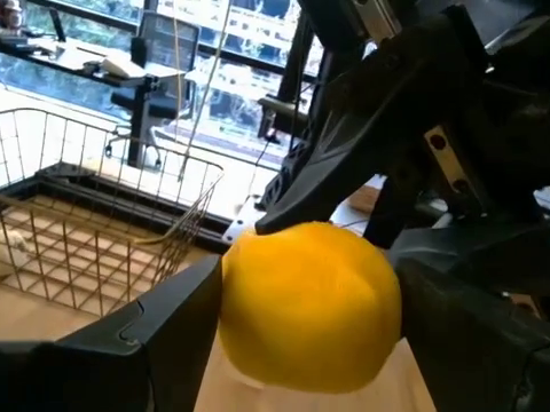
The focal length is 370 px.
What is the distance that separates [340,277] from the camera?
0.296 feet

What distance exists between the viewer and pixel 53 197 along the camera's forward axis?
0.522 meters

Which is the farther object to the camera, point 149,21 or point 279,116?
point 149,21

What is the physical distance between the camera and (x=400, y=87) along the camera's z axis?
0.121 meters

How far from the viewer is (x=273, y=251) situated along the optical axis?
0.097 m

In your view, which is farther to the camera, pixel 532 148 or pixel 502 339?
pixel 532 148

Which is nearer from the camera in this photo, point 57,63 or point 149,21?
point 57,63

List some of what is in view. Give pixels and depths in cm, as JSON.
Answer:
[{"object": "lemon", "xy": [312, 300], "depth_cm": 8.9}]

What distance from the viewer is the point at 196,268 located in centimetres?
9.4

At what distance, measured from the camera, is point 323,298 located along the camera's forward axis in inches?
3.50

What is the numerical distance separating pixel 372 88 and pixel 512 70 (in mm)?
52

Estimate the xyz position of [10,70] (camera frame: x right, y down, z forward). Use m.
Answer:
(-2.199, -1.131, 3.029)

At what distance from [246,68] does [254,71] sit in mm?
71

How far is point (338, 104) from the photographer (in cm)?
14.5

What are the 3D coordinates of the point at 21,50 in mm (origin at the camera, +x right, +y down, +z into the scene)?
(-1141, -698, 1637)

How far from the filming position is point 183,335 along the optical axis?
80 mm

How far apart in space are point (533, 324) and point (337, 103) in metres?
0.103

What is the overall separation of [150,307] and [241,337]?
3.1 cm
